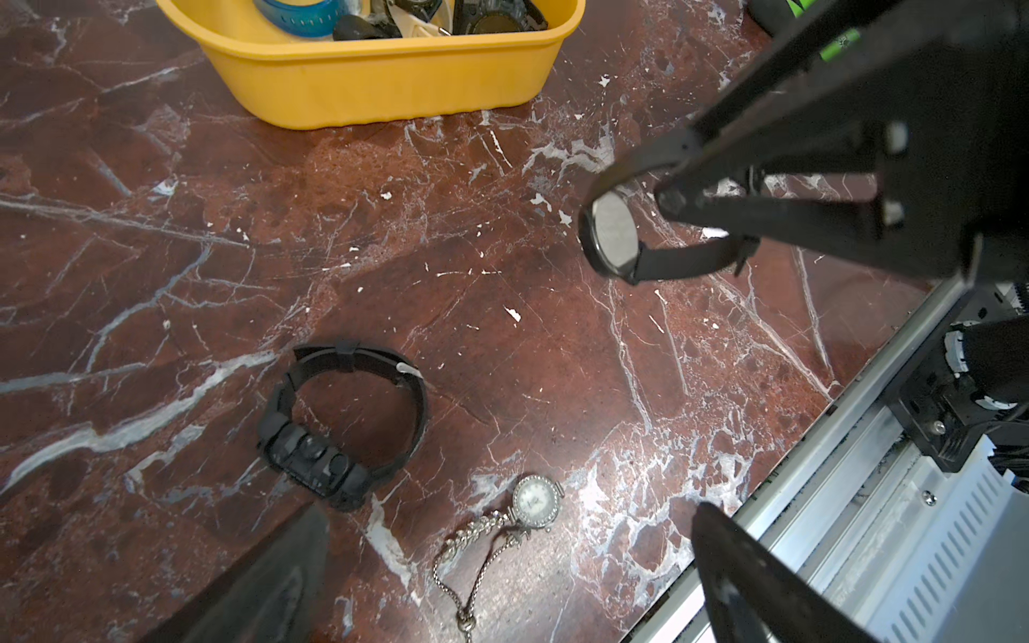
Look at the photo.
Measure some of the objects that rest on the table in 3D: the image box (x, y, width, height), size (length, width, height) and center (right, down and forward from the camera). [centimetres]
black strap bracelet: [258, 340, 170, 171], [7.4, 6.5, 5.2], [-8.1, 4.0, 17.8] cm

